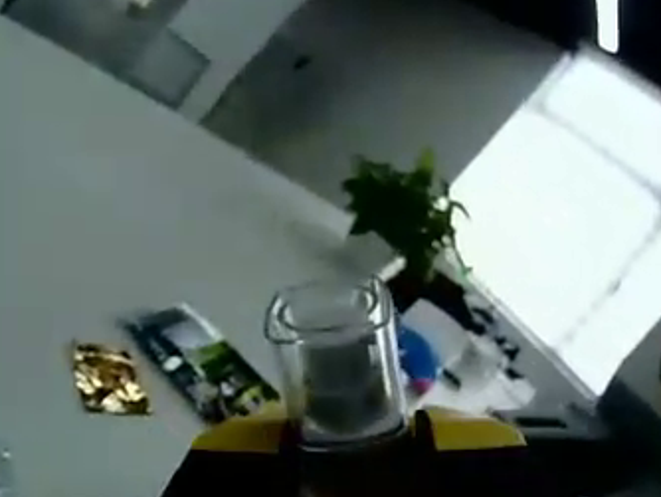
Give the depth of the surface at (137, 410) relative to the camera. Around 28.9cm.
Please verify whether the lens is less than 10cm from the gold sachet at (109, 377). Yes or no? No.
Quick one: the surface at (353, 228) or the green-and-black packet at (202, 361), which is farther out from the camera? The surface at (353, 228).
